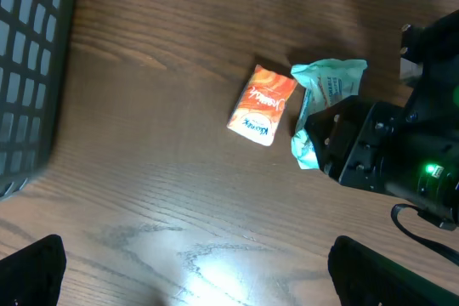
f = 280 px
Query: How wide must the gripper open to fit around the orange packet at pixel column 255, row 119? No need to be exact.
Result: 5 cm.
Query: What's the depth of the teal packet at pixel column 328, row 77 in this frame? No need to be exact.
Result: 29 cm.
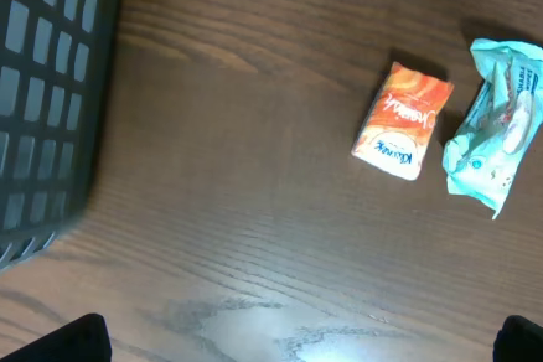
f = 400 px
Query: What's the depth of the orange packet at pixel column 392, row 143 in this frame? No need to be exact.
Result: 29 cm.
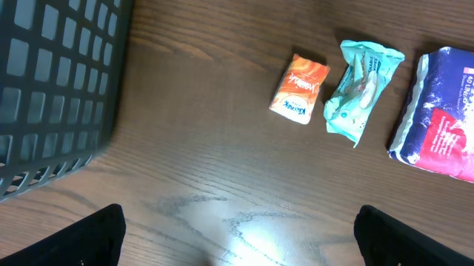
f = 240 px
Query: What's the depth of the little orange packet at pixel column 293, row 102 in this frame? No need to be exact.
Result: 29 cm.
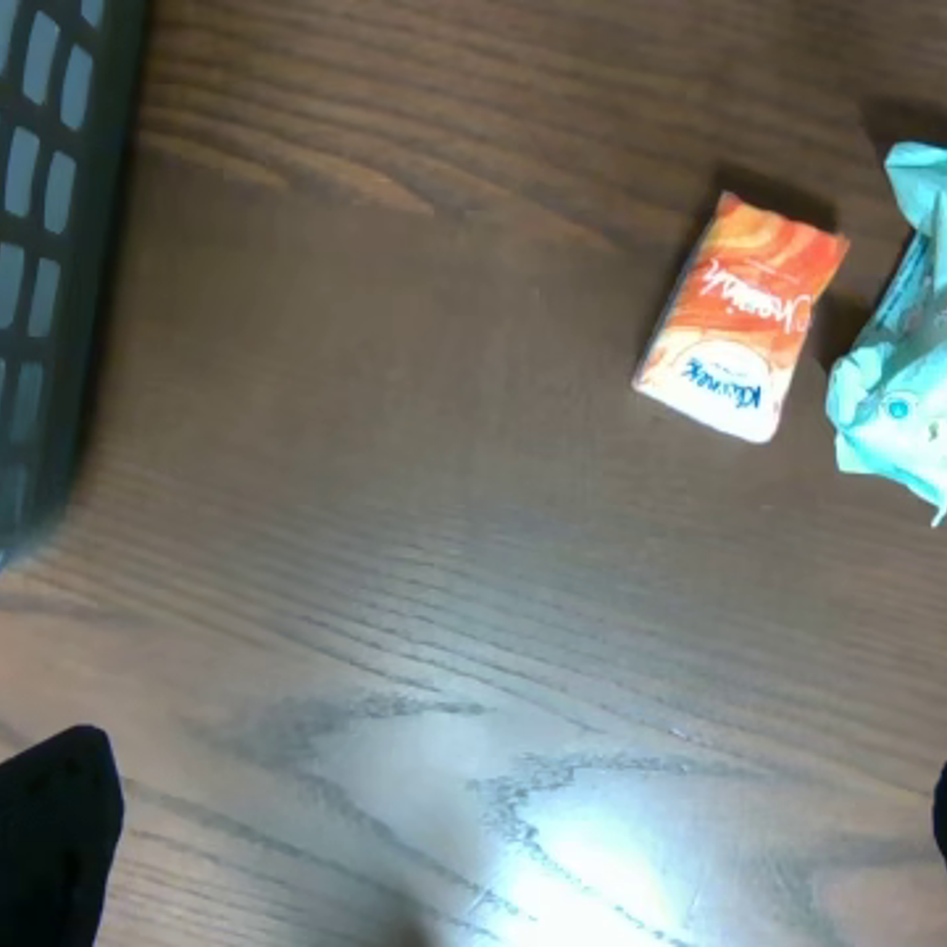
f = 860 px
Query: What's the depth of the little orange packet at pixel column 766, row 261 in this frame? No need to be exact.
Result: 28 cm.
